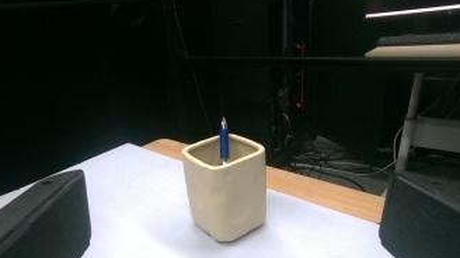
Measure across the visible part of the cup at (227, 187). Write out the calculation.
Physical size ≈ 9.5 cm
Endpoints: (186, 189), (265, 186)
Apparent size = √((265 − 186)² + (189 − 186)²) = 79 px
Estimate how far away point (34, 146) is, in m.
1.172
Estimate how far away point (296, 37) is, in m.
1.985
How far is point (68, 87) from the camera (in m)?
1.232
